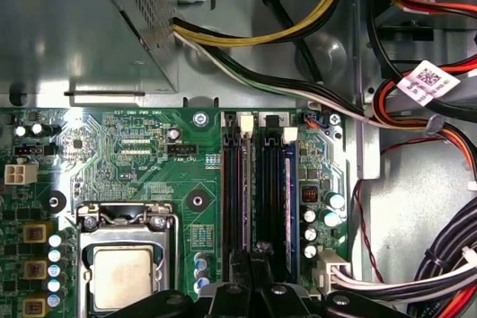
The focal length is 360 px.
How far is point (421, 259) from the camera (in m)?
0.210
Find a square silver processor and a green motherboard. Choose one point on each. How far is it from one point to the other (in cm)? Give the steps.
Square silver processor: at (122, 269), depth ≈ 17.9 cm
Green motherboard: at (21, 170), depth ≈ 17.7 cm
Offset across the image ≈ 7.1 cm
Depth offset = 17.9 - 17.7 = 0.2 cm
Distance = √(offset across the image² + depth offset²) = √(7.1² + 0.2²) = 7.1 cm
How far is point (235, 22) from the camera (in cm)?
20.6
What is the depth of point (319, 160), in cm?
19.3
